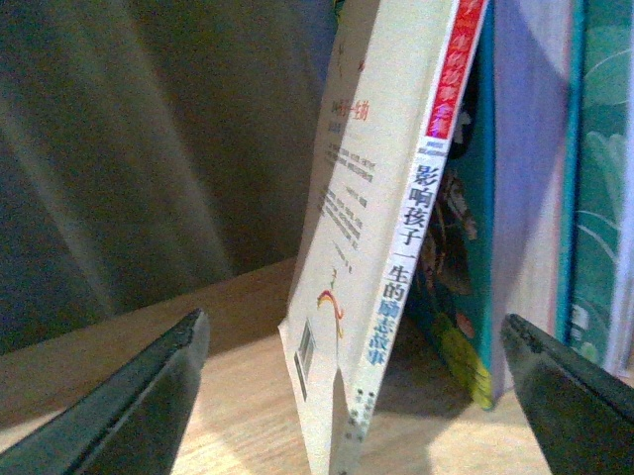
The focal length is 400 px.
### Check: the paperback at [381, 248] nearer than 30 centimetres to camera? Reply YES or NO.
YES.

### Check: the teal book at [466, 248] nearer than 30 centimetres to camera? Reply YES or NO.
YES.

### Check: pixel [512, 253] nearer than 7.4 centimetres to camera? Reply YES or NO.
NO.

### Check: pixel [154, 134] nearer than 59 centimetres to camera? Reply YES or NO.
YES.

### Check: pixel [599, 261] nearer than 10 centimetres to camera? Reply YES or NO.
NO.

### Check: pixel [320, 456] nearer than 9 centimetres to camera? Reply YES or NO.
NO.

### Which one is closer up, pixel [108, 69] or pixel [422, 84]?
Pixel [422, 84].

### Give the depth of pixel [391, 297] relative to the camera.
About 11.5 centimetres.

